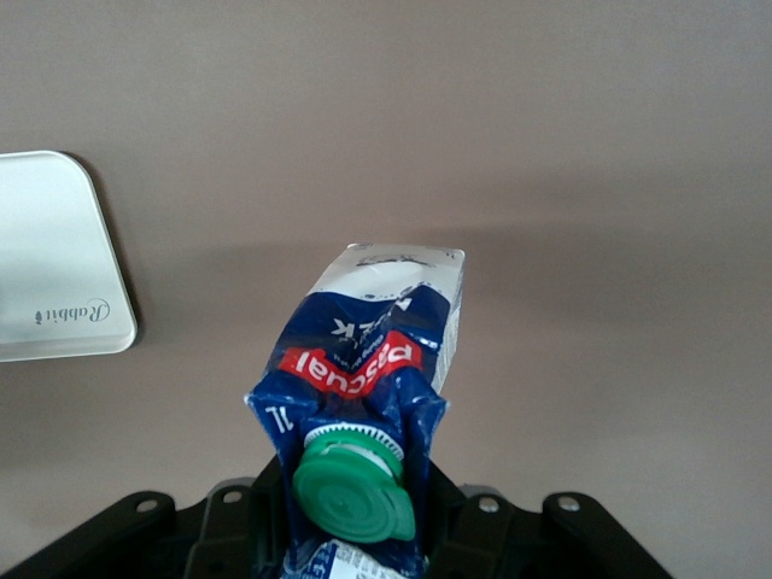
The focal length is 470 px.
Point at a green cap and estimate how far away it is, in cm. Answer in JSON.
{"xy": [346, 479], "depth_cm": 11.0}
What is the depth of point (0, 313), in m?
0.510
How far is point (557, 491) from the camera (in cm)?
61.6
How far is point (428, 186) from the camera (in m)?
0.464
